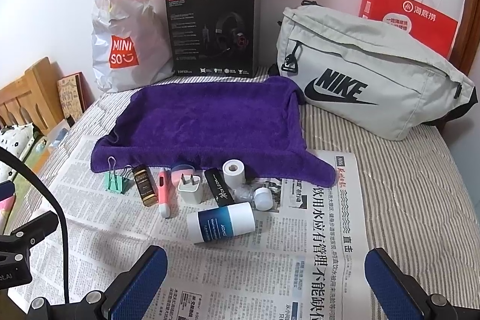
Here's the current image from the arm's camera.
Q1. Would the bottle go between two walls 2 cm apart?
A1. no

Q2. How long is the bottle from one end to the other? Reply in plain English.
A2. Along its longest axis, the bottle measures 7.6 cm.

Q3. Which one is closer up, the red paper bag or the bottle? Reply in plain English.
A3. In this photo, of the red paper bag and the bottle, the one closer to the camera is the bottle.

